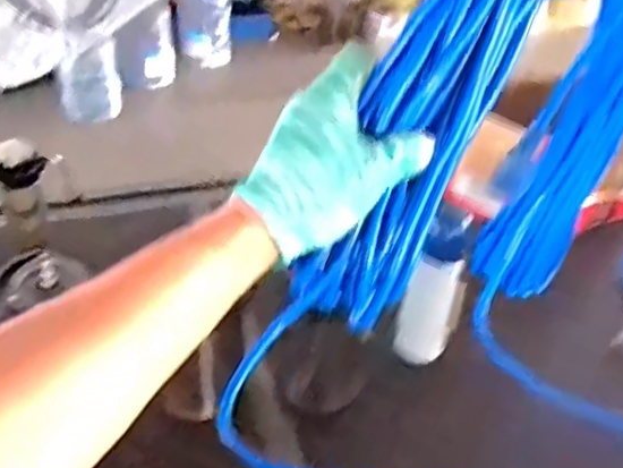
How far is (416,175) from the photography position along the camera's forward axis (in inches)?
17.74

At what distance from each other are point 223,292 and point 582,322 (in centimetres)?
111.1

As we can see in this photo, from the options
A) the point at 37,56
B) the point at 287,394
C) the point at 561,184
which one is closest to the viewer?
the point at 37,56

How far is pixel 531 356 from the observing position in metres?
1.418

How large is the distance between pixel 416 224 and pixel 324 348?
499mm

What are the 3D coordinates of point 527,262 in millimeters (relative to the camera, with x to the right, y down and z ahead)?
(210, 29, 704)

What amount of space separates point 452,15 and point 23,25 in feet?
0.918

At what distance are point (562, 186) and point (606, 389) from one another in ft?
2.106

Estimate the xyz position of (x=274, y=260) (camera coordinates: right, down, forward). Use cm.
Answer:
(-2.3, 1.6, 42.7)

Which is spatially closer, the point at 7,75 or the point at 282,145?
the point at 282,145

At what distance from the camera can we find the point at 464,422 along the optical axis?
95.2 cm

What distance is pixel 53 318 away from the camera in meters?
0.369

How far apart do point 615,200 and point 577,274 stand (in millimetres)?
166

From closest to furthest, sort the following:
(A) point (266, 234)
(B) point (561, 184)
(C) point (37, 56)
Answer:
(A) point (266, 234)
(C) point (37, 56)
(B) point (561, 184)

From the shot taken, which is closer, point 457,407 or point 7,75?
point 7,75

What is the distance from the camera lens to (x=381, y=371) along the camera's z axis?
96.0cm

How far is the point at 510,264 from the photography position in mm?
693

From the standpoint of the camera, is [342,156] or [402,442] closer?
[342,156]

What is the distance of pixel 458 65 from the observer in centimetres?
44.2

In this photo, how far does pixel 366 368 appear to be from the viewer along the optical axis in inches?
37.55

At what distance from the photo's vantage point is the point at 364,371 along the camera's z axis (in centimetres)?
95.3

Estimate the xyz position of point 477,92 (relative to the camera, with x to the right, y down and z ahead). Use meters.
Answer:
(0.103, -0.088, 0.454)

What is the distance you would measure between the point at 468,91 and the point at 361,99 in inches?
2.63
